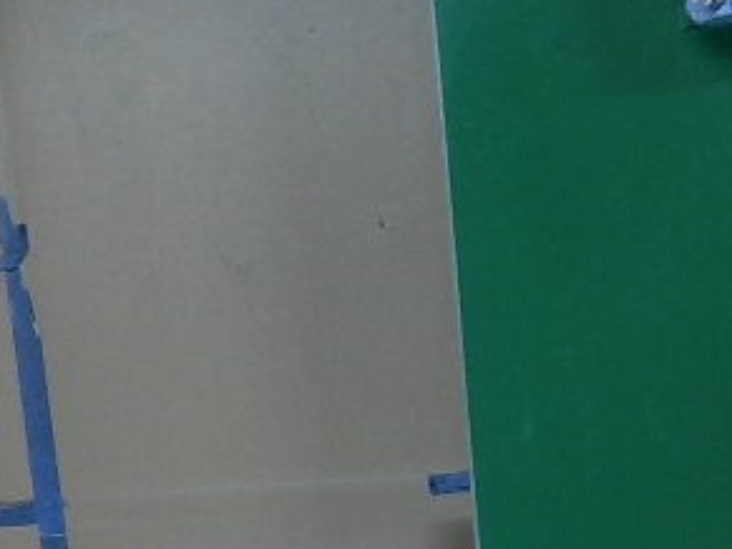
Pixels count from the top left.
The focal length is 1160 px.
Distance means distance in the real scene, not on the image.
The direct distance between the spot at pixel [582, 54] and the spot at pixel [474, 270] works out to 6.5 centimeters.
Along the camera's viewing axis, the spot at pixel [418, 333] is 39.7 centimeters out.
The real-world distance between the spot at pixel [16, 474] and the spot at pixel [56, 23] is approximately 15.9 centimeters.
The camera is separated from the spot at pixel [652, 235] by 31.2 centimeters.
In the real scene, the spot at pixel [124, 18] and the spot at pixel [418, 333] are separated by 14.5 centimeters, point to point.
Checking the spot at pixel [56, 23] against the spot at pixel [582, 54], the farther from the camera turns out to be the spot at pixel [56, 23].
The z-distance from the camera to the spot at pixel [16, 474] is 42.6 centimeters.
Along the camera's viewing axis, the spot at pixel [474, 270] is 31.9 centimeters out.
